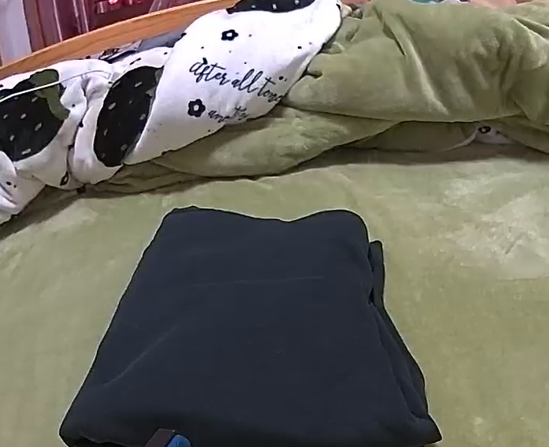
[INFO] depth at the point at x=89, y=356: 46.8 cm
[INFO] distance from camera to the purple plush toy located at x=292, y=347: not in the image
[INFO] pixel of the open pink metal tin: not in frame
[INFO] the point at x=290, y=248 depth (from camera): 47.8 cm
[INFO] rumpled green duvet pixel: x=501, y=89
